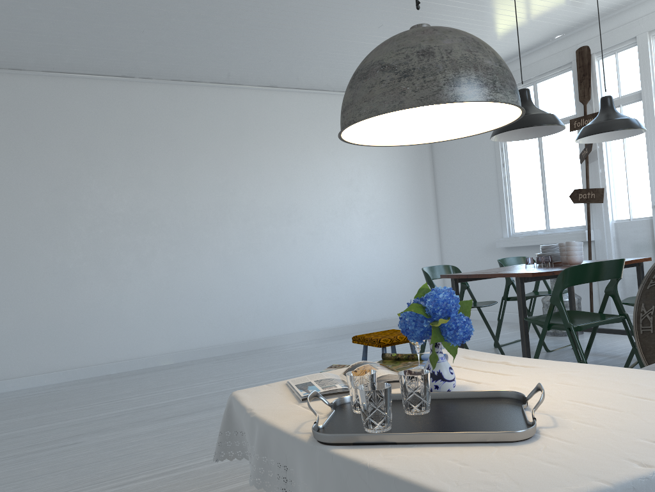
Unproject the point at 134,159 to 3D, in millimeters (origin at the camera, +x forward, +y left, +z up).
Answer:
(7188, 2444, 1229)

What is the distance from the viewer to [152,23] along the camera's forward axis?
18.6ft

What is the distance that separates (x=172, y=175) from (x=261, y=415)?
19.9ft

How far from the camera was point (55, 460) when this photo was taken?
12.4 ft

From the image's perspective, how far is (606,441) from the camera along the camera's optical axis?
4.32 ft

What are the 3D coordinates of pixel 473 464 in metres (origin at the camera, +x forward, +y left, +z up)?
(1.25, -0.32, -0.46)

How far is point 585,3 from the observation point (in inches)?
243

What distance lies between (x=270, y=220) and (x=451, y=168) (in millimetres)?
3119

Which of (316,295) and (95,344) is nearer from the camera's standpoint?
(95,344)

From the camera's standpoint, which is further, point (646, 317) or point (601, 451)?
point (646, 317)

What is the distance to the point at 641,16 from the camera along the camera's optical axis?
20.4 ft

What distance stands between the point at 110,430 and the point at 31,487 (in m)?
1.08

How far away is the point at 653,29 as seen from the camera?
20.0 ft

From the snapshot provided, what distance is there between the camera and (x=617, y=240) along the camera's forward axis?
6724mm

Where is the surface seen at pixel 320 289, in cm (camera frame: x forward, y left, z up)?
(838, 10, -50)

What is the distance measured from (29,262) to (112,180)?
4.50 feet

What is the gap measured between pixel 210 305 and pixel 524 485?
675cm

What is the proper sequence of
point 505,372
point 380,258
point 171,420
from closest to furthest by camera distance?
point 505,372 → point 171,420 → point 380,258

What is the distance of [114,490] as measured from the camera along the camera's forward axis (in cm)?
317

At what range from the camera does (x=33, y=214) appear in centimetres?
662

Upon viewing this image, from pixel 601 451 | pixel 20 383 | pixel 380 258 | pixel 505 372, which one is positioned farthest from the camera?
pixel 380 258

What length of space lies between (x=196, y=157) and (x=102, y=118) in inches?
48.5

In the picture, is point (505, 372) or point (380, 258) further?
point (380, 258)
